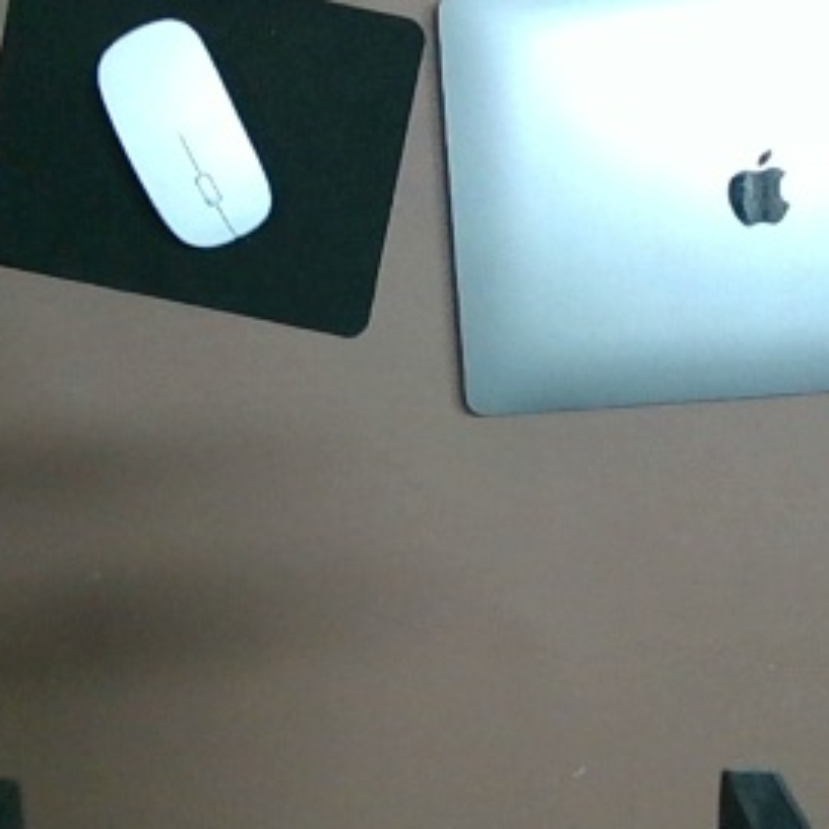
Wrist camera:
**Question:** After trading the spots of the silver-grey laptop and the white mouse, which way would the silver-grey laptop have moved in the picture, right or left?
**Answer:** Left

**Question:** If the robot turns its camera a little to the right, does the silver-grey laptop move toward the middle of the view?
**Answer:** Yes

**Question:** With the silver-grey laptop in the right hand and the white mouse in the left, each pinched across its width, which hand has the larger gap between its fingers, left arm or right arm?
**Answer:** Right arm

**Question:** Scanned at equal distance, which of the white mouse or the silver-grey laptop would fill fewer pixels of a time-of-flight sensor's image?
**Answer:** The white mouse

